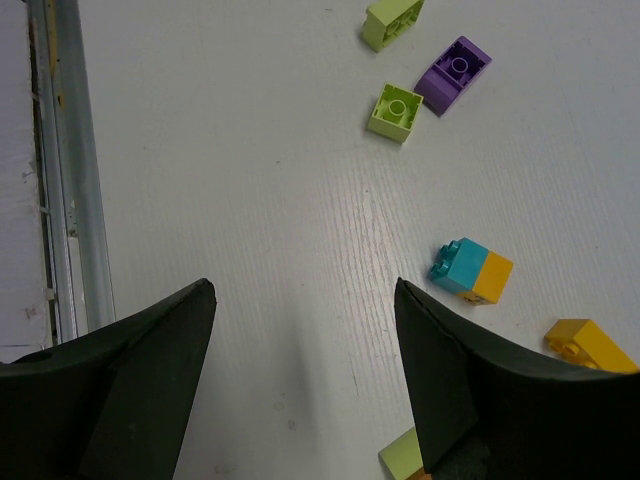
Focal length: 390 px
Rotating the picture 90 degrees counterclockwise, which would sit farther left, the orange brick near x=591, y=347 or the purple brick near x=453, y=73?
the purple brick
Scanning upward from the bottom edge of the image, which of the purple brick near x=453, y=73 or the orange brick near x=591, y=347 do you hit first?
the orange brick
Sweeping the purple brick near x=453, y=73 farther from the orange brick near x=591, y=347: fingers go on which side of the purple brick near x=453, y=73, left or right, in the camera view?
right
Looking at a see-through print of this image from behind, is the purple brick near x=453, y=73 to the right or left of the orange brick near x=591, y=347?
right
